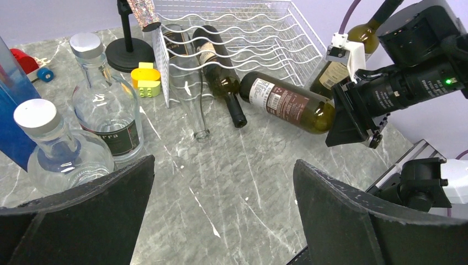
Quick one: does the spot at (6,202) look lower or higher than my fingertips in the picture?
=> lower
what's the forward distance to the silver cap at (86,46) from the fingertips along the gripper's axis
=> 168 millimeters
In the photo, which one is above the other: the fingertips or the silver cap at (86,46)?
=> the silver cap at (86,46)
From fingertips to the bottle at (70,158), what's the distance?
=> 225 millimeters
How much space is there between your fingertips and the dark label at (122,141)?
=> 299 millimeters
